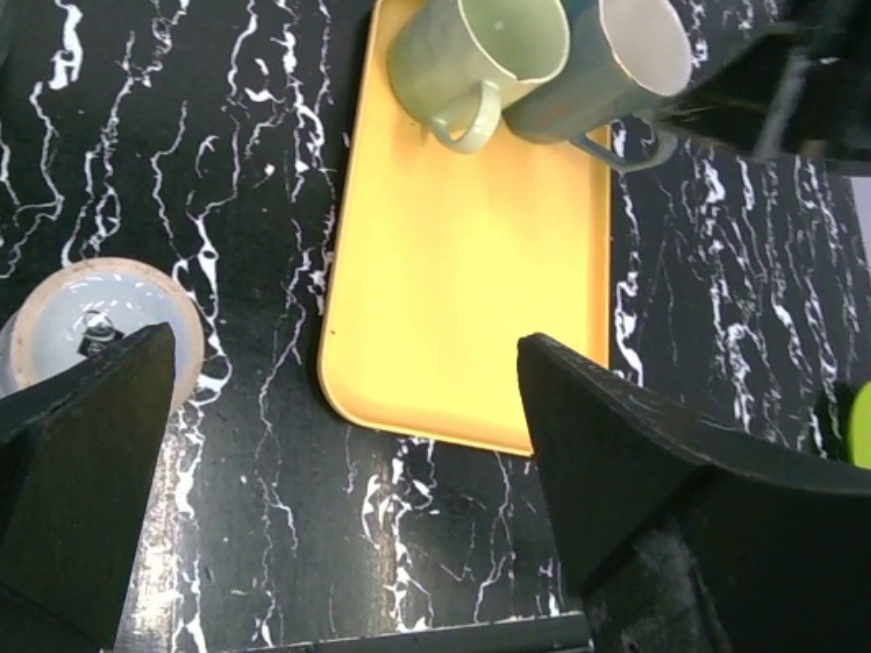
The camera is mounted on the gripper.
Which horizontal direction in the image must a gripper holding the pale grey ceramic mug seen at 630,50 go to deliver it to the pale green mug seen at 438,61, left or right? Left
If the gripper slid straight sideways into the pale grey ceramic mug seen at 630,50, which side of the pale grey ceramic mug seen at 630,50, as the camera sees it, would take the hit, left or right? Left
